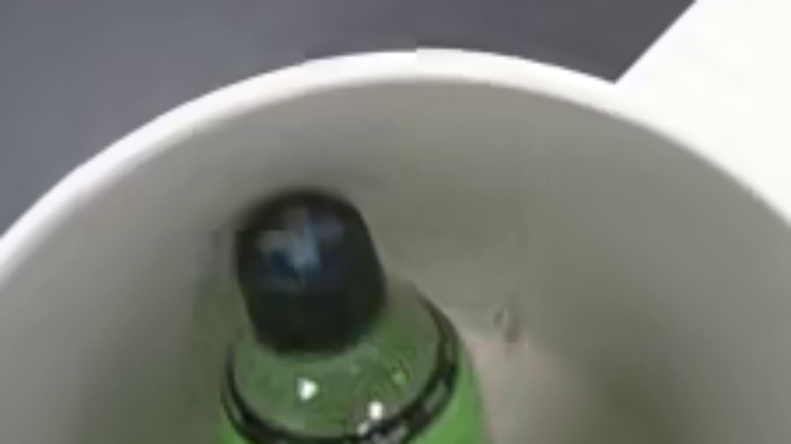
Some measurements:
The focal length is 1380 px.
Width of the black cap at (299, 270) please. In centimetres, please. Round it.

Something like 3 cm.

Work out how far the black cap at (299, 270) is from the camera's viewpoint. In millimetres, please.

Maybe 293 mm.

